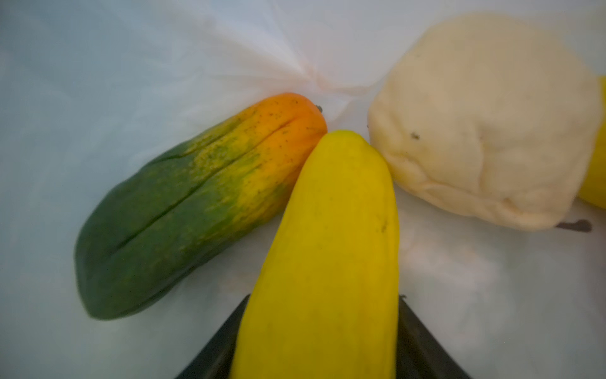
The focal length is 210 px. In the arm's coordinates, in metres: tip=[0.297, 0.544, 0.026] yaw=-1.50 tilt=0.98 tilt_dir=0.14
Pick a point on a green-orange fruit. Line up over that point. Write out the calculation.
Green-orange fruit: at (196, 203)
Spot straight below the gripper: (319, 304)
Gap right in the picture ≈ -0.049 m
Gap up in the picture ≈ 0.037 m
Picture right, in the arm's axes = (cos(yaw), sin(yaw)) = (cos(-1.50), sin(-1.50)) = (0.071, -0.997)
Picture up, in the arm's axes = (-sin(yaw), cos(yaw)) = (0.997, 0.071)
Move = gap right × picture right + gap up × picture up = -0.049 × (0.071, -0.997) + 0.037 × (0.997, 0.071) = (0.033, 0.051) m
Goal = tip + move = (0.297, 0.544) + (0.033, 0.051) = (0.330, 0.595) m
Length of the move = √(0.033² + 0.051²) = 0.061 m
Already lined up (within 0.02 m)? 0.061 ≥ 0.02, so no
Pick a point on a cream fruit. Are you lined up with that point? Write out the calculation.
Cream fruit: at (485, 125)
Spot straight below the gripper: (319, 304)
Gap right in the picture ≈ 0.056 m
Gap up in the picture ≈ 0.042 m
Picture right, in the arm's axes = (cos(yaw), sin(yaw)) = (cos(-1.50), sin(-1.50)) = (0.071, -0.997)
Picture up, in the arm's axes = (-sin(yaw), cos(yaw)) = (0.997, 0.071)
Move = gap right × picture right + gap up × picture up = 0.056 × (0.071, -0.997) + 0.042 × (0.997, 0.071) = (0.046, -0.053) m
Goal = tip + move = (0.297, 0.544) + (0.046, -0.053) = (0.343, 0.491) m
Length of the move = √(0.046² + (-0.053)²) = 0.070 m
Lined up (within 0.02 m)? 0.070 ≥ 0.02, so no
